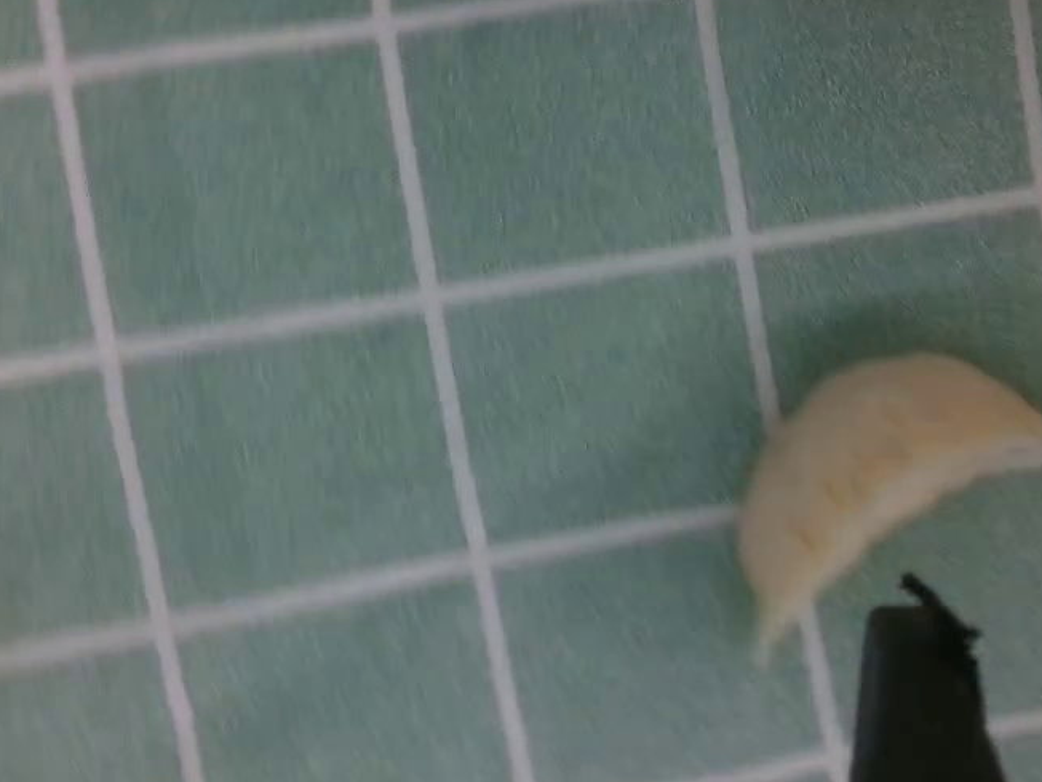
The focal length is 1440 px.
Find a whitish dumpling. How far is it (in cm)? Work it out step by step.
Pixel: (871, 466)
Edges: (737, 554), (998, 381)
Size in pixels = √((998 - 737)² + (554 - 381)²) = 313 px
Actual size ≈ 4.9 cm
Depth = focal length · actual size / size in pixels = 1440 · 4.9 / 313 = 22.5 cm
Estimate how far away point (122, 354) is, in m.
0.22
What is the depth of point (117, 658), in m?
0.22
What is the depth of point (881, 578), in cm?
22.8
